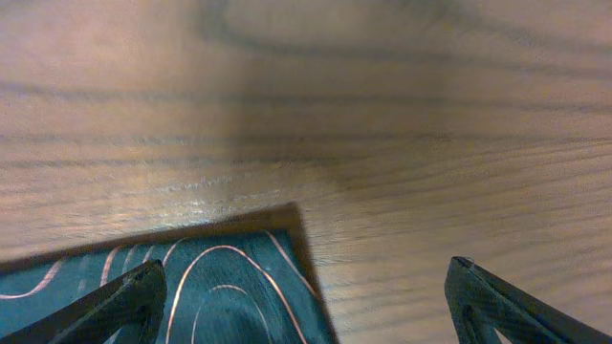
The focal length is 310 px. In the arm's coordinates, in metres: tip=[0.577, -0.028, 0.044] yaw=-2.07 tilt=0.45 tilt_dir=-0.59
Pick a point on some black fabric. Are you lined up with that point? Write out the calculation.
Black fabric: at (243, 300)
Spot straight below the gripper: (298, 248)
Offset right in the picture: about -0.025 m
Offset up in the picture: about -0.024 m
Picture right, in the arm's axes = (cos(yaw), sin(yaw)) = (cos(-2.07), sin(-2.07)) = (-0.479, -0.878)
Picture up, in the arm's axes = (-sin(yaw), cos(yaw)) = (0.878, -0.479)
Move = offset right * picture right + offset up * picture up = -0.025 * (-0.479, -0.878) + (-0.024) * (0.878, -0.479) = (-0.009, 0.033) m
Target = tip + move = (0.577, -0.028) + (-0.009, 0.033) = (0.568, 0.005) m
Length of the move = sqrt((-0.009)^2 + 0.033^2) = 0.034 m
Lined up (within 0.02 m)? 0.034 >= 0.02, so no
